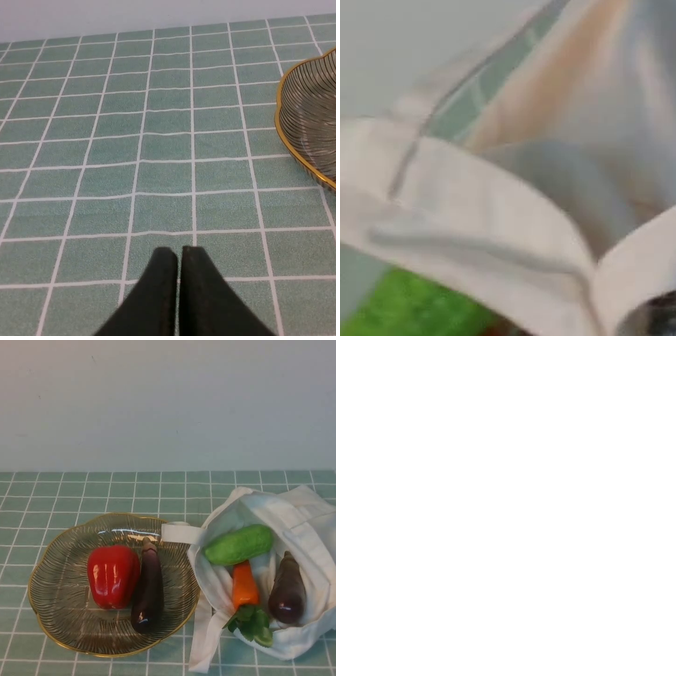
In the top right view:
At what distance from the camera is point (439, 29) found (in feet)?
1.89

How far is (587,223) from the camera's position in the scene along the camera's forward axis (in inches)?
14.45

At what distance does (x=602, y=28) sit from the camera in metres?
0.41

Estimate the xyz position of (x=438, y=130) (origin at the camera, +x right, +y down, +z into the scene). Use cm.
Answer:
(-3.9, -2.1, 59.0)

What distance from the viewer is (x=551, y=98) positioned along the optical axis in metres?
0.42

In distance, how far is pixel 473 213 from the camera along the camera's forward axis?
349mm

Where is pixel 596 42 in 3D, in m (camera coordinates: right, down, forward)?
(0.033, -0.048, 0.409)

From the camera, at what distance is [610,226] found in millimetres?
366

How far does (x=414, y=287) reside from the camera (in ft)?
1.27

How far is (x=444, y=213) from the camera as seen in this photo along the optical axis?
354 millimetres

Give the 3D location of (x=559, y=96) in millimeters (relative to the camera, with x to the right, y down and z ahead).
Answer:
(19, -28, 415)

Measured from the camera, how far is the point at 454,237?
0.35 metres
